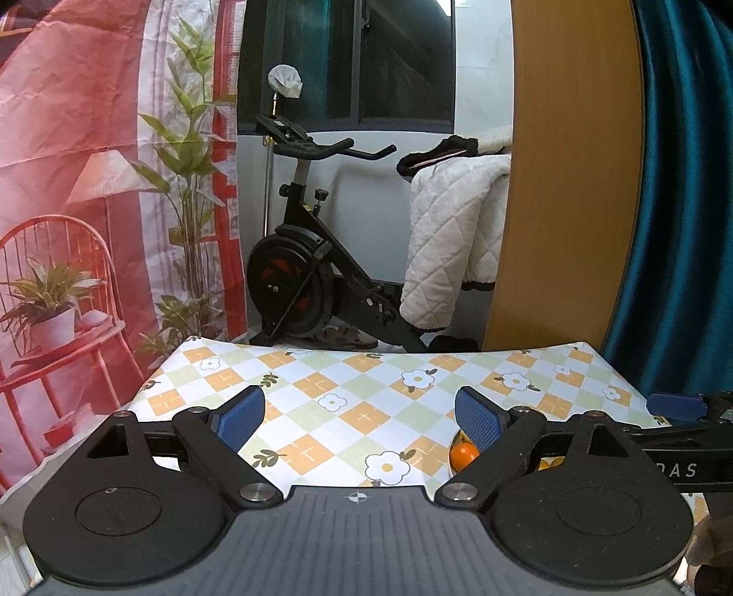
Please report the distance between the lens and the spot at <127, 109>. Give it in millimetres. 625 millimetres.
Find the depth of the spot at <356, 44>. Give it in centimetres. 128.4 centimetres.
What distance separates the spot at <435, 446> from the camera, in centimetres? 42.8 centimetres.
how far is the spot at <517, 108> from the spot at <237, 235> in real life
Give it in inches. 37.7 inches.
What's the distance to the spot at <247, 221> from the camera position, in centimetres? 156.6 centimetres.
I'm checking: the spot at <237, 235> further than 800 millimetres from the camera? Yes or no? Yes.
